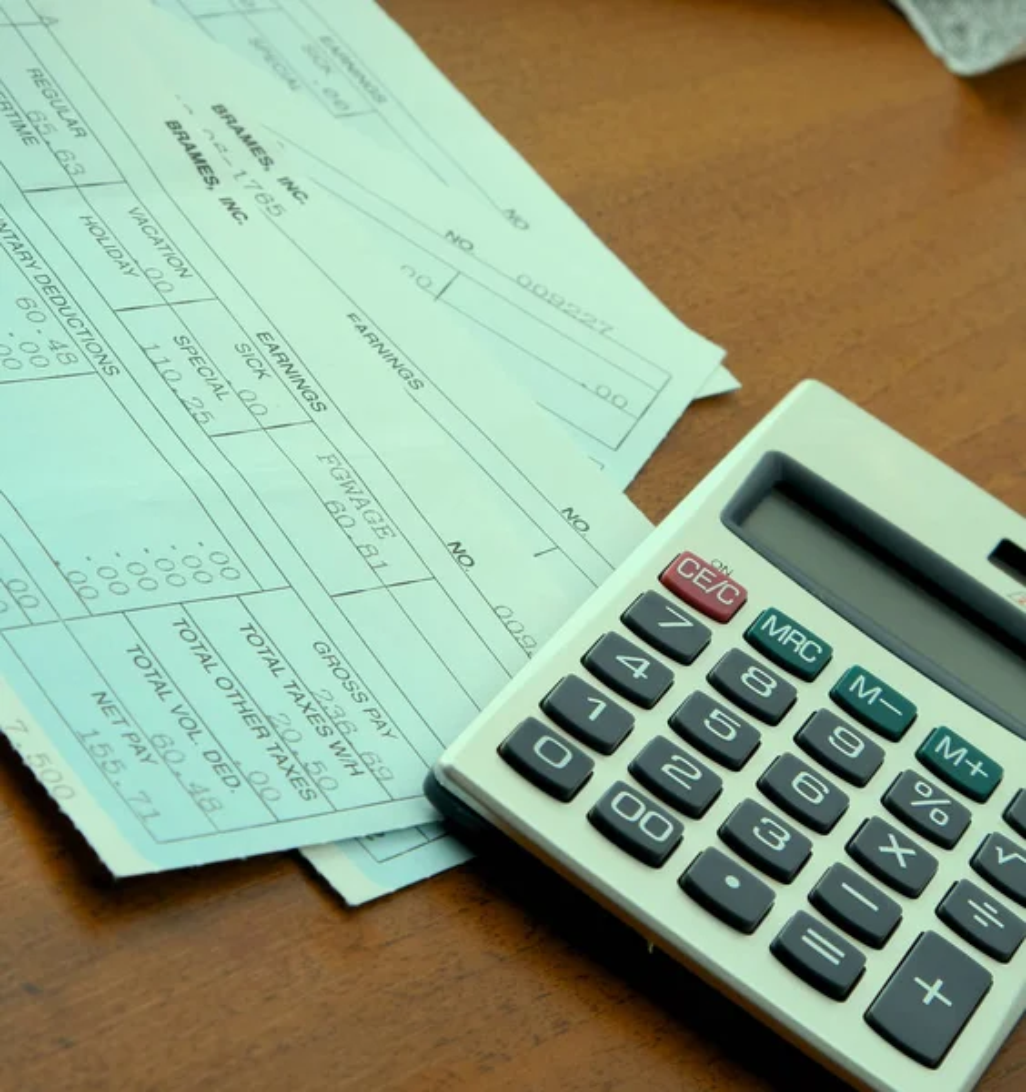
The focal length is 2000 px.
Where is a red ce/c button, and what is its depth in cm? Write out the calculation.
Pixel: (704, 586)
Edges: (668, 566), (739, 608)
Apparent span = √((739 - 668)² + (608 - 566)²) = 82 px
Actual span ≈ 1.2 cm
Depth = focal length · actual span / apparent span = 2000 · 1.2 / 82 = 29.3 cm
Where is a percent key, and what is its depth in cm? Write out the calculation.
Pixel: (926, 808)
Edges: (892, 785), (961, 834)
Apparent span = √((961 - 892)² + (834 - 785)²) = 85 px
Actual span ≈ 1.1 cm
Depth = focal length · actual span / apparent span = 2000 · 1.1 / 85 = 25.9 cm
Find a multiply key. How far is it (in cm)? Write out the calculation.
Pixel: (892, 858)
Edges: (857, 832), (928, 881)
Apparent span = √((928 - 857)² + (881 - 832)²) = 86 px
Actual span ≈ 1.1 cm
Depth = focal length · actual span / apparent span = 2000 · 1.1 / 86 = 25.6 cm
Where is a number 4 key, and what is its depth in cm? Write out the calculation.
Pixel: (628, 670)
Edges: (592, 647), (664, 692)
Apparent span = √((664 - 592)² + (692 - 647)²) = 85 px
Actual span ≈ 1.2 cm
Depth = focal length · actual span / apparent span = 2000 · 1.2 / 85 = 28.2 cm
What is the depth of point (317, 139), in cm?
33.2
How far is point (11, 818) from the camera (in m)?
0.251
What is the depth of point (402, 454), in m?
0.295
